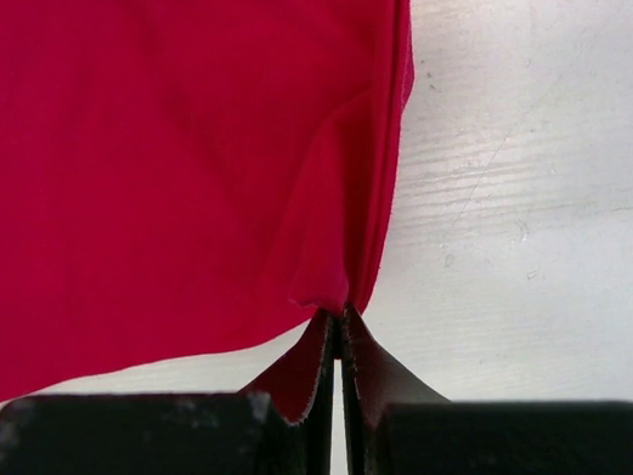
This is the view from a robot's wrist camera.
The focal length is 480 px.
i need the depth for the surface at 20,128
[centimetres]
Around 19.4 centimetres.
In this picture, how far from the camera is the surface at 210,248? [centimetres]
Around 21.4 centimetres.
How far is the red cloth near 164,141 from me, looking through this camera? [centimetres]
Around 19.6 centimetres.
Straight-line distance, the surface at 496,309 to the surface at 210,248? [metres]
Around 0.134 metres.
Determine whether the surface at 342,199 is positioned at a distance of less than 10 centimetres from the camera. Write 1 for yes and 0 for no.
0
